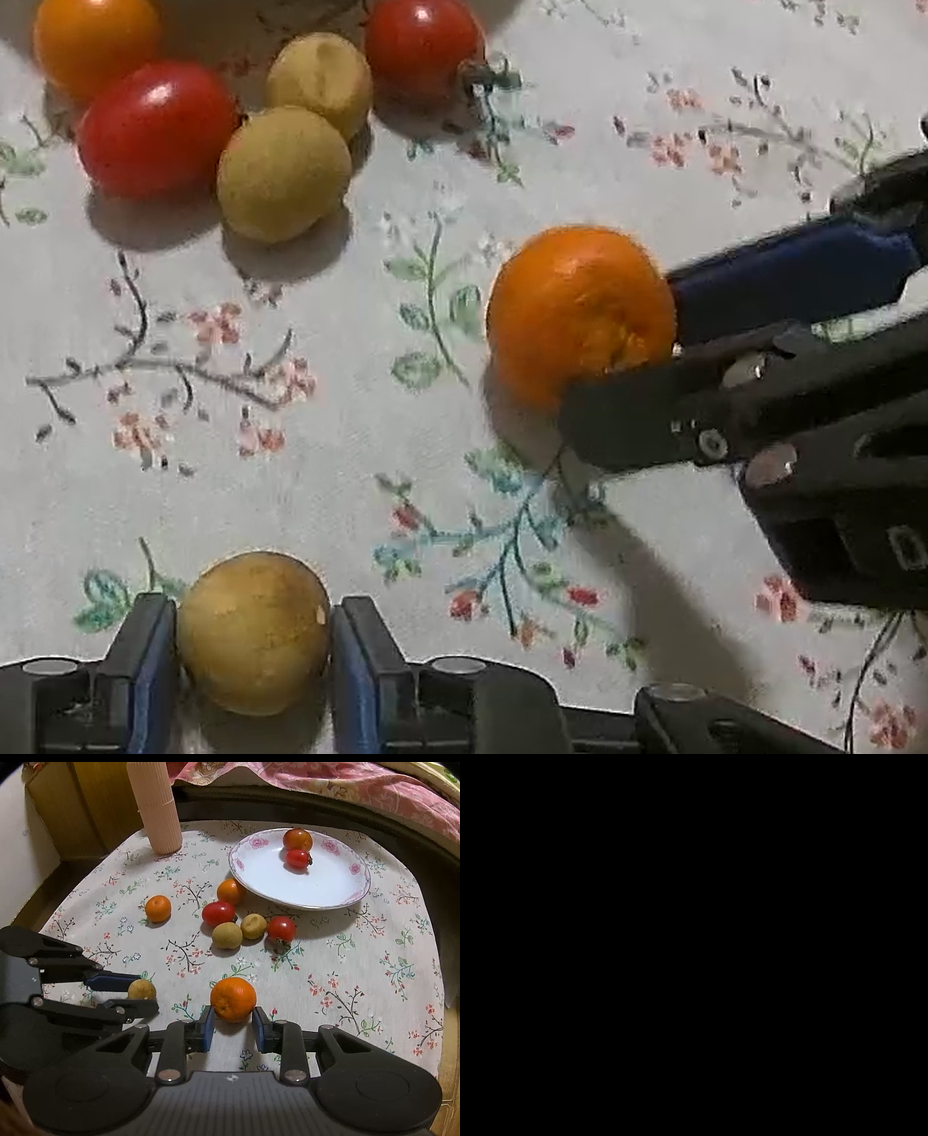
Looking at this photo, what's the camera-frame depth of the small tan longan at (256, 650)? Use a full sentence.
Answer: The distance from the camera to the small tan longan at (256, 650) comes out to 13.8 cm.
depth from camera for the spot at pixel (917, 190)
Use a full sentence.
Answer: The distance from the camera to the spot at pixel (917, 190) is 16.2 cm.
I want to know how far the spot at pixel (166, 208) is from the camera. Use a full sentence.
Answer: The depth of the spot at pixel (166, 208) is 21.4 cm.
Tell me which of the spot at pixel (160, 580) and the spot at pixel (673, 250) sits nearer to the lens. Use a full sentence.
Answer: Of the spot at pixel (673, 250) and the spot at pixel (160, 580), the one nearer the lens is the spot at pixel (160, 580).
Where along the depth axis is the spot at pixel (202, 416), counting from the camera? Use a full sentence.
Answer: Looking through the camera, the spot at pixel (202, 416) is about 19.0 cm away.
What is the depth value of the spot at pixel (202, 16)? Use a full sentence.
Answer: From the lens, the spot at pixel (202, 16) is about 24.8 cm away.
